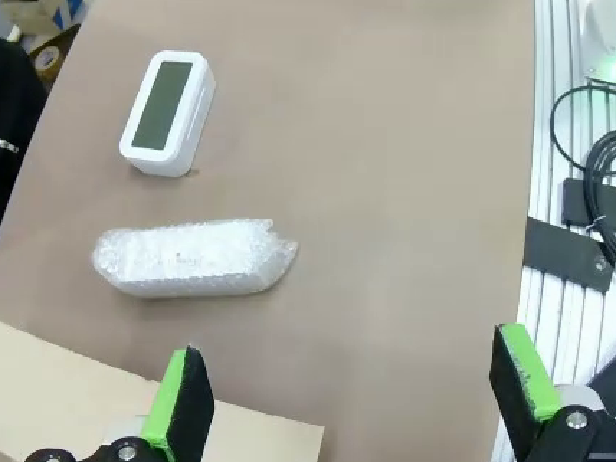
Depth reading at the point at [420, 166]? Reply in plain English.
Roughly 52.6 centimetres from the viewpoint.
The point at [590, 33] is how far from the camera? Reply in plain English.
Somewhere near 69.2 centimetres.
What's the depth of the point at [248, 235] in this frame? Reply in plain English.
Maybe 44.7 centimetres.
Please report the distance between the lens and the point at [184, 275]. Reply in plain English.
44.5 centimetres.
